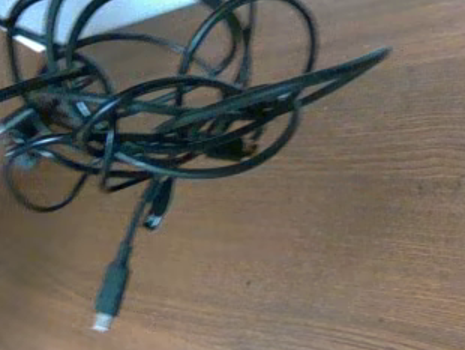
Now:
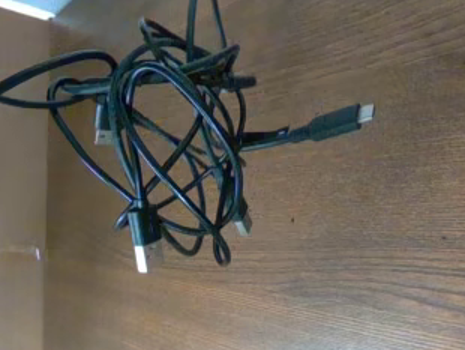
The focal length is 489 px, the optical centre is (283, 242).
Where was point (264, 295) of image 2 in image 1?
[206, 345]
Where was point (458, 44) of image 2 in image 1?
[416, 173]
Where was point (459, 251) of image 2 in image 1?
[391, 333]
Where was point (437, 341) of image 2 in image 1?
out of view
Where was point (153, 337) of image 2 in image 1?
out of view
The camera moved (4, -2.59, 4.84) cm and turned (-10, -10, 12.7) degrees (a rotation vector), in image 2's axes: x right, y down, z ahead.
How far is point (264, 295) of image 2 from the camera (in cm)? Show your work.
Same point in image 1: (206, 345)
Lens distortion: small
Corrected for the turn = (206, 345) rotated by (10, 10, -12.7) degrees = (307, 263)
Parallax in x = 307 - 264 = 43 px
Pixels from centre = 307 - 283 = 24 px
Depth = (focal length * move right - pixels from centre * move ahead) / parallax = (489 * 4 - 24 * 4.84) / 43 = (1956 - 116.16) / 43 = 1839.84 / 43 = 42.8 cm
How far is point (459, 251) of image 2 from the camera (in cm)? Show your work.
Same point in image 1: (391, 333)
Lens distortion: small
Corrected for the turn = (391, 333) rotated by (10, 10, -12.7) degrees = (491, 213)
Parallax in y = 213 - 251 = -38 px
Pixels from centre = 213 - 242 = -29 px
Depth = (focal length * move down - pixels from centre * move ahead) / parallax = (489 * (-2.59) - (-29) * 4.84) / (-38) = (-1266.51 - (-140.36)) / (-38) = -1126.15 / (-38) = 29.6 cm
